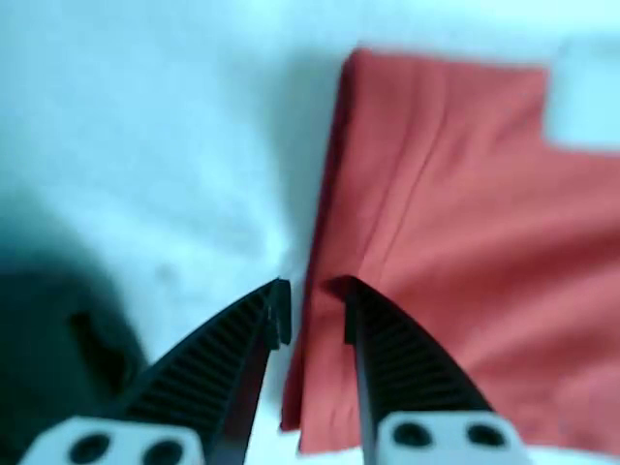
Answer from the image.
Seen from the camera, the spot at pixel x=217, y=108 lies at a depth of 0.107 m.
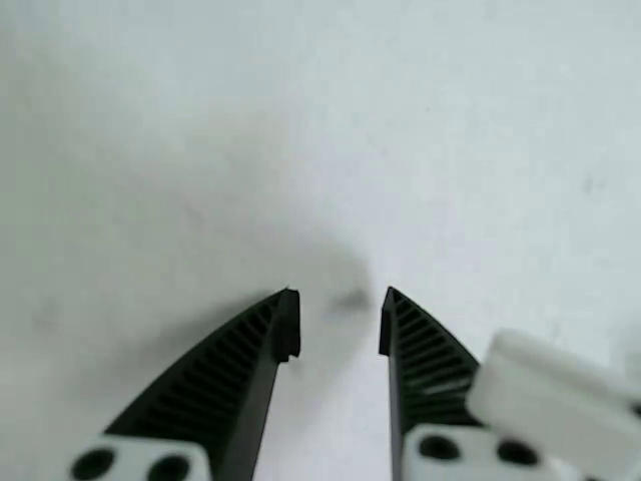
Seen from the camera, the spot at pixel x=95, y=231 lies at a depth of 0.119 m.
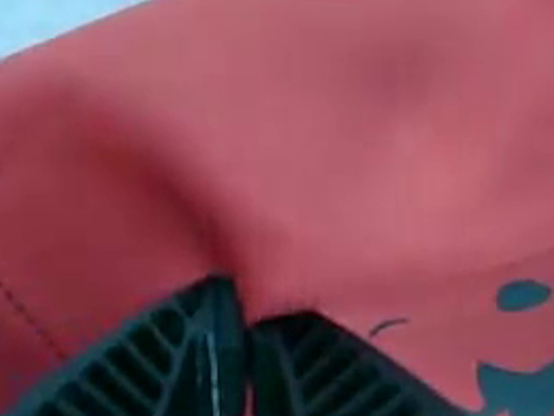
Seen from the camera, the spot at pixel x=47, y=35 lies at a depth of 0.165 m.
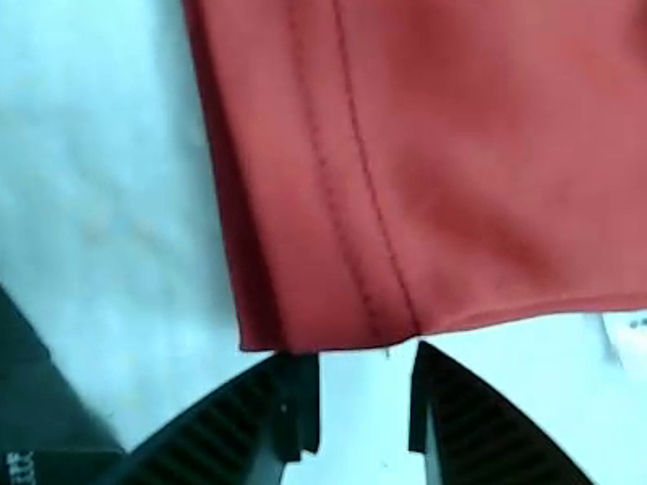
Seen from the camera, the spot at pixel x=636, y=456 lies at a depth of 0.142 m.
